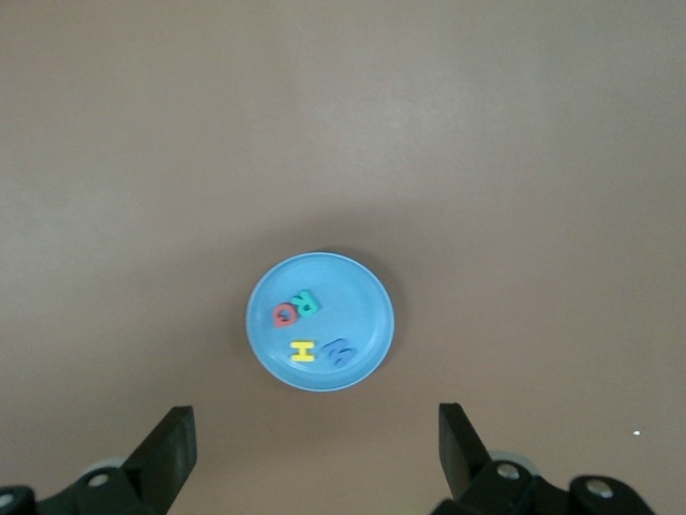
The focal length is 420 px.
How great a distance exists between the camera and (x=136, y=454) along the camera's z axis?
4.52 inches

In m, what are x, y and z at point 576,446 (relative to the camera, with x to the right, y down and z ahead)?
(0.342, 0.279, 0.610)

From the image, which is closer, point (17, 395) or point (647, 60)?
point (647, 60)

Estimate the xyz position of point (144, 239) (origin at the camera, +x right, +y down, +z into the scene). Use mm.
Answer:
(-274, -26, 563)

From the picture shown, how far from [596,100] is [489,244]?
22.1 cm

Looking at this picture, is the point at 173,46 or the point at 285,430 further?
the point at 285,430

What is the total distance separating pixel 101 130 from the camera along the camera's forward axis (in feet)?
1.758

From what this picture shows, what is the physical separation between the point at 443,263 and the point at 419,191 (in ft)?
0.335

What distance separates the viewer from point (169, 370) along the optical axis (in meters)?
0.599

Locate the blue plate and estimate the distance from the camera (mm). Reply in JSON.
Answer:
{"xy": [370, 300], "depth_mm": 566}

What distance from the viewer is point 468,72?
1.687 ft

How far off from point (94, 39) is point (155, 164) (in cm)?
16.7

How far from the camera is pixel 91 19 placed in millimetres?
510

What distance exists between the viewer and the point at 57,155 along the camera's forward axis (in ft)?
1.781

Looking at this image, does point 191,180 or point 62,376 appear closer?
point 191,180

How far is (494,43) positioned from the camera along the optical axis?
50.7 centimetres

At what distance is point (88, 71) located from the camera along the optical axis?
0.522 m

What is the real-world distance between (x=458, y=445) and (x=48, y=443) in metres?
0.736
